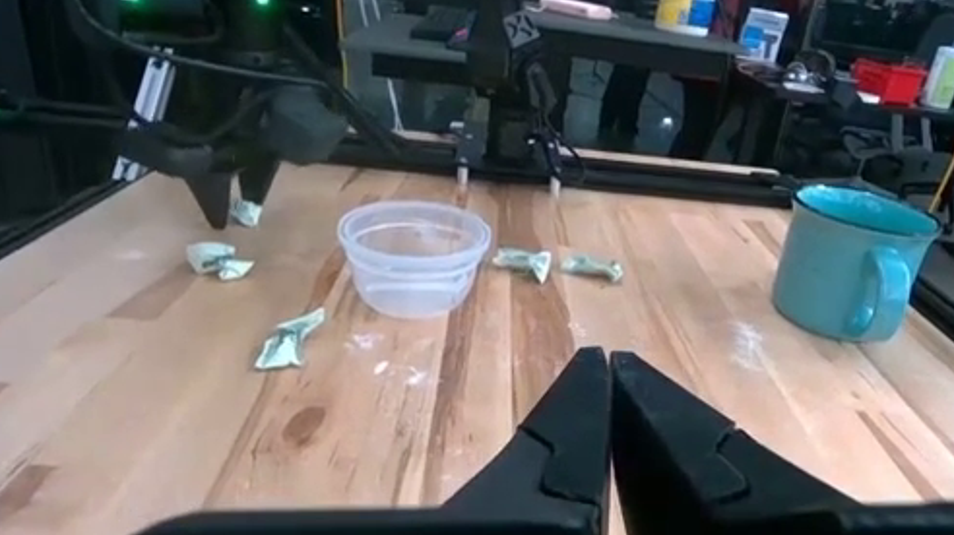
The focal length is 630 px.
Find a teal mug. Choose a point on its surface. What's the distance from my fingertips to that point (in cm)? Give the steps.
Where the fingertips would meet: pixel (612, 373), depth ~ 10.9 cm
Teal mug: pixel (852, 260), depth ~ 45.6 cm
Ahead = object depth - fingertip depth = 45.6 - 10.9 = 34.7 cm
Right of the fingertips ~ 20.8 cm
Down from the fingertips ~ -2.3 cm
Straight-line distance = sqrt(ahead**2 + right**2 + down**2) = sqrt(34.7**2 + 20.8**2 + (-2.3)**2) = 40.5 cm
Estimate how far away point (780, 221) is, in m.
0.73
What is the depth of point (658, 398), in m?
0.09
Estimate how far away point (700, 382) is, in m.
0.41
